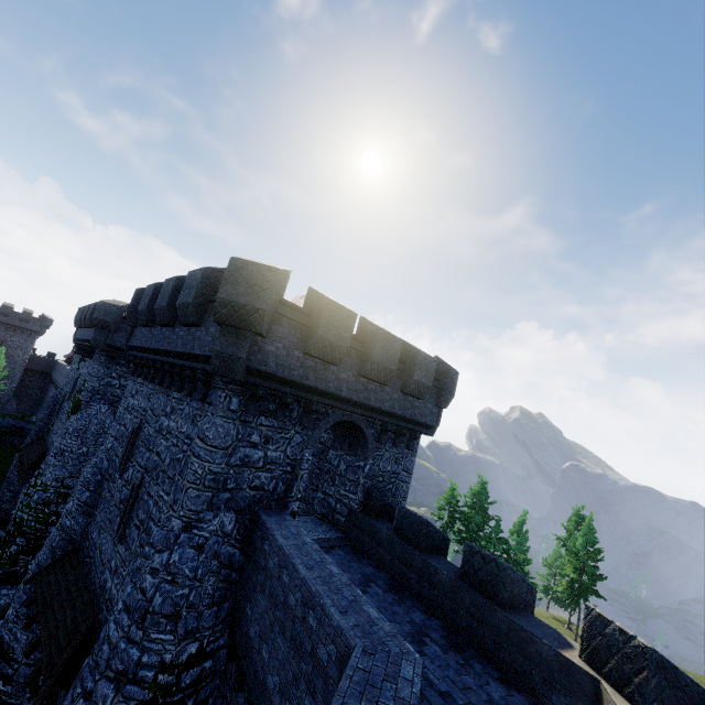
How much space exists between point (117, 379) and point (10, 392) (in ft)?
170

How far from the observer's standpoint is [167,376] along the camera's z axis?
1293 cm

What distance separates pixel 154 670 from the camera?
8.01 metres

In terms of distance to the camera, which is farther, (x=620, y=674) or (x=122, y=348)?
(x=122, y=348)

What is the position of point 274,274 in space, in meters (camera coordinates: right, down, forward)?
(-2.05, -2.05, 9.31)

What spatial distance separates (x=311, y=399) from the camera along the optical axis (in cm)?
1111

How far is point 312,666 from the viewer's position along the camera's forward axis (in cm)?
602

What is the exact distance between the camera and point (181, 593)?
8.38m

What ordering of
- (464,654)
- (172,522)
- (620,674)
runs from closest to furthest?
(620,674) < (464,654) < (172,522)

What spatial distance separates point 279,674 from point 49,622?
904 centimetres

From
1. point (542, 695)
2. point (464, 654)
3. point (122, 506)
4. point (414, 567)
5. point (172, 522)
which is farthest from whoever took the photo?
point (122, 506)

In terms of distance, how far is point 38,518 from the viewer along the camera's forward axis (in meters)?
21.2

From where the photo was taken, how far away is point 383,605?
886cm

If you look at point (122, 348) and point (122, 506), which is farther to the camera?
point (122, 348)

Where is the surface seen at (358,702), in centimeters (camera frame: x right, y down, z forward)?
(7, 420, 423)

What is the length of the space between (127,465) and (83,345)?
19617 millimetres

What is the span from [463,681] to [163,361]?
1214cm

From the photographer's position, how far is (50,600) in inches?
455

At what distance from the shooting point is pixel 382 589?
9.74m

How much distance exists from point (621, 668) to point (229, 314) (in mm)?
10504

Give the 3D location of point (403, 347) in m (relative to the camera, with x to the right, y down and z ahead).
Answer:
(2.13, -0.21, 14.64)

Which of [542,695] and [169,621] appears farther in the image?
[169,621]

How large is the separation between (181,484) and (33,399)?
7366 centimetres
